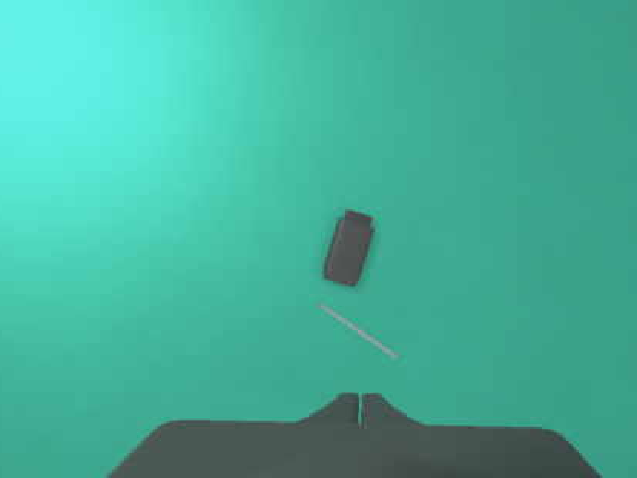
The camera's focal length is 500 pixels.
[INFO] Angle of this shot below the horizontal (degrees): 84
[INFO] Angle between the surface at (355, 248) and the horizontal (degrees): 1
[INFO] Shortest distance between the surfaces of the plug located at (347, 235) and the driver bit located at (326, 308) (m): 0.015
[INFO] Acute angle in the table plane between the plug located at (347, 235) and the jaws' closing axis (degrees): 74
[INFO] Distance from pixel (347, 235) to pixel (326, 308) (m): 0.049
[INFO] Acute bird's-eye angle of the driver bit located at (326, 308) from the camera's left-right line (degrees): 36
